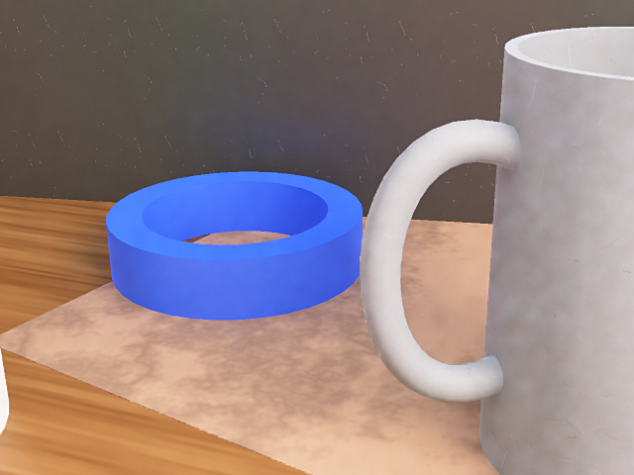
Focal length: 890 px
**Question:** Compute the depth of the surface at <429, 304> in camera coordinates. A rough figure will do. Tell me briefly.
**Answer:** Its depth is about 335 millimeters.

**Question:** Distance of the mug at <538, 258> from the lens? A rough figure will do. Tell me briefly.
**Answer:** That's 208 millimeters.

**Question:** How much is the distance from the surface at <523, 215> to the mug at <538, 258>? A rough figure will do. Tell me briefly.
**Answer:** Around 11 millimeters.

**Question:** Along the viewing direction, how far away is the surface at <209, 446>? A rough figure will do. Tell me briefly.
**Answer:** Roughly 252 millimeters.

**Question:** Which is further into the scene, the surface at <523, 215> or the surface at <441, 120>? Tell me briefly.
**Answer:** Farther: the surface at <441, 120>

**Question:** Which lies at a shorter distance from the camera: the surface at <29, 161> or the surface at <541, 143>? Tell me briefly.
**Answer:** The surface at <541, 143> is the nearer one.

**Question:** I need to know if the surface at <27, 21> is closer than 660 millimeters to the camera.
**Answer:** Yes.

